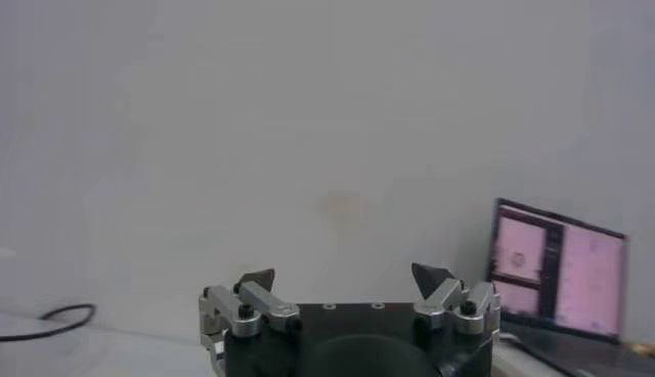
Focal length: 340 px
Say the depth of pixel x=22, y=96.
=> 63.1cm
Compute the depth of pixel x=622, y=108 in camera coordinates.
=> 87.9cm
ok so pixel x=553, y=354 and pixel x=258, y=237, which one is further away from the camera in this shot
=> Pixel x=258, y=237
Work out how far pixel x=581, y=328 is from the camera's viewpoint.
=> 72.2cm
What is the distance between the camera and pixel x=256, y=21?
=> 70.6cm
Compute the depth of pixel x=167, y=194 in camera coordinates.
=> 65.6cm
